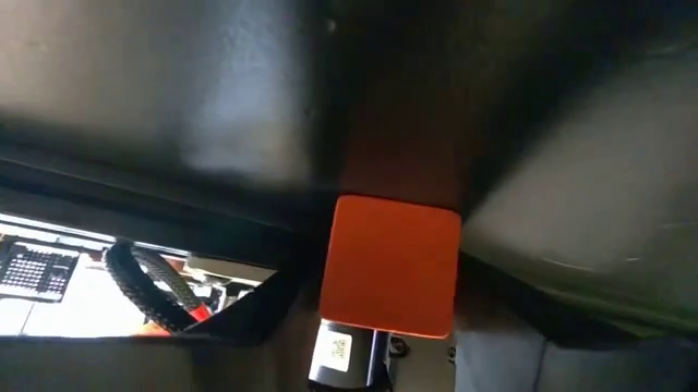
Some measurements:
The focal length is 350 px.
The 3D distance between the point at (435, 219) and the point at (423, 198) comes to 0.6 centimeters.
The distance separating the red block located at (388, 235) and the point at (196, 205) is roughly 5.8 centimeters.
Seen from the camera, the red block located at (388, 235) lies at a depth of 8.3 centimeters.
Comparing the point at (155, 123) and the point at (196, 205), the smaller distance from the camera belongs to the point at (155, 123).
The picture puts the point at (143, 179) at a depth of 9.7 centimeters.
